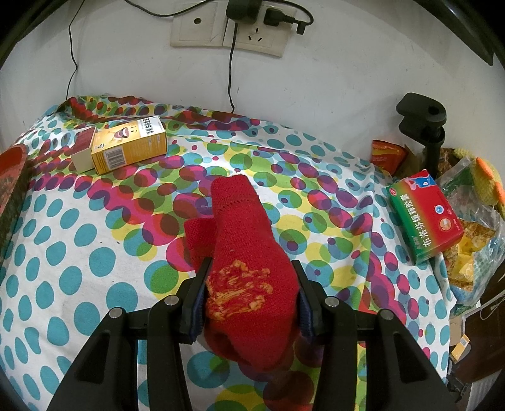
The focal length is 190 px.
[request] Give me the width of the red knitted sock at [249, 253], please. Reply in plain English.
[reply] 42 millimeters, roughly.
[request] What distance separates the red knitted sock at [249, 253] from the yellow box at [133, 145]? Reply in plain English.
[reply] Looks like 170 millimeters.
